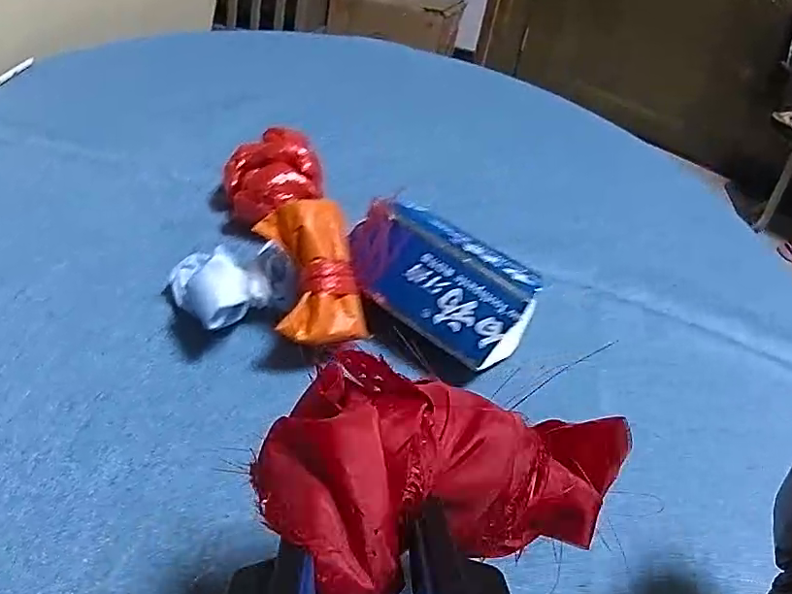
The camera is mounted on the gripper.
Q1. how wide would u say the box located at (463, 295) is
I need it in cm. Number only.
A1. 5.4

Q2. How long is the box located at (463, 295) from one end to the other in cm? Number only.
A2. 9.3

